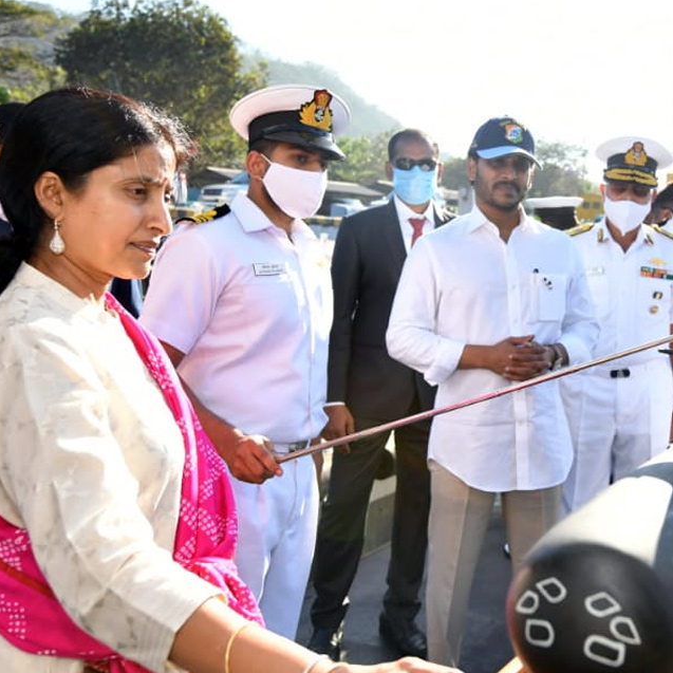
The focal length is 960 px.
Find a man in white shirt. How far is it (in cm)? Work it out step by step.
Position in the image: (260, 333)
Edges: (260, 90), (268, 625)
Apparent span = sqrt((268 - 260)^2 + (625 - 90)^2) = 535 px
Actual span ≈ 118.6 cm
Depth = focal length * actual span / apparent span = 960 * 118.6 / 535 = 212.8 cm
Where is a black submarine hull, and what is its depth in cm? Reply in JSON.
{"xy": [671, 555], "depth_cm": 92.0}
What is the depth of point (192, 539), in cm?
125.4
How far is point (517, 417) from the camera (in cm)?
235.8
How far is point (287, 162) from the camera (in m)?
2.23
